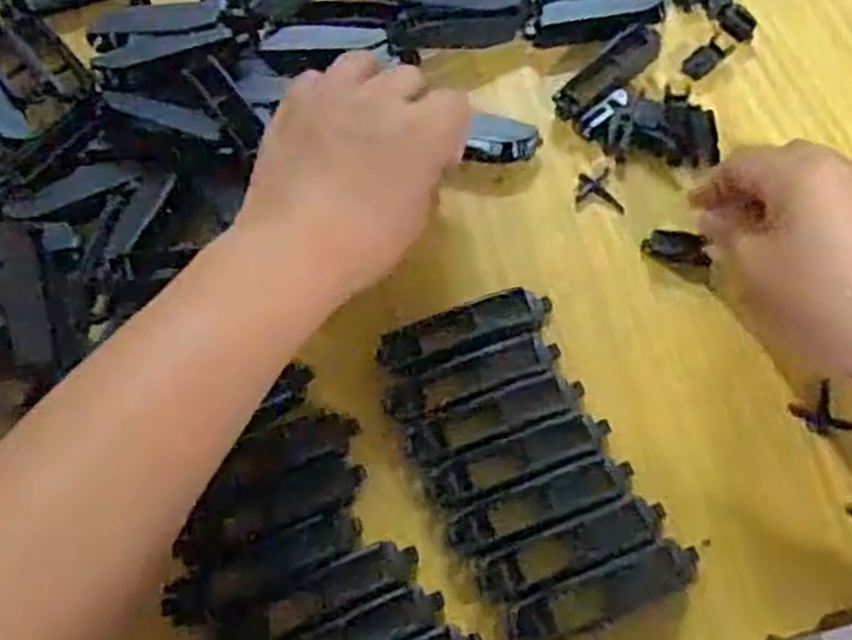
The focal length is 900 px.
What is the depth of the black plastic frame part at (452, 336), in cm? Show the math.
Edges: (376, 361), (548, 299)
Physical size: about 7.8 cm
Size in pixels = sqrt((548 - 376)^2 + (361 - 299)^2) = 183 px
Distance from the camera = focal length * physical size / size in pixels = 900 * 7.8 / 183 = 38.4 cm
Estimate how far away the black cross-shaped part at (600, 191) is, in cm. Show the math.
Edges: (575, 205), (622, 205)
Physical size: about 2.2 cm
Size in pixels = 622 - 575 = 47 px
Distance from the camera = focal length * physical size / size in pixels = 900 * 2.2 / 47 = 42.1 cm
